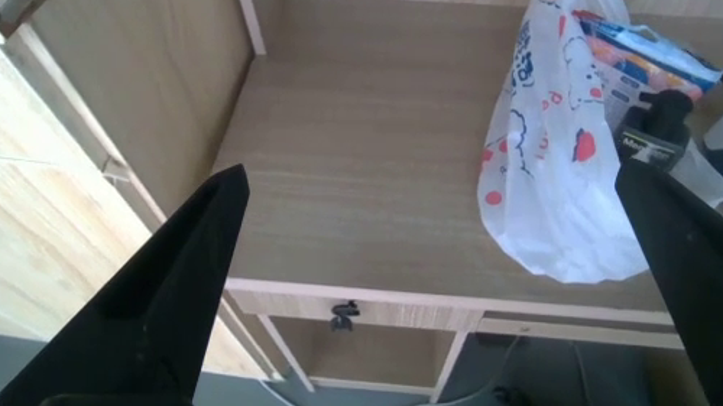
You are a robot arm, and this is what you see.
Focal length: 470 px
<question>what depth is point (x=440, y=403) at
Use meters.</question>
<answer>1.073 meters</answer>
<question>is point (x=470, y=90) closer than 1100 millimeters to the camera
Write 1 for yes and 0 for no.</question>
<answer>1</answer>
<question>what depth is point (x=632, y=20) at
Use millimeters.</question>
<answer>691 millimeters</answer>
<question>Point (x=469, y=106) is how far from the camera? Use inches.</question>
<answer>23.8 inches</answer>
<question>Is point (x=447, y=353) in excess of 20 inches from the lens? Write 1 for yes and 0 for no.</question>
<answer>1</answer>
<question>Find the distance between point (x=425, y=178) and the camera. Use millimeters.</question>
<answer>543 millimeters</answer>
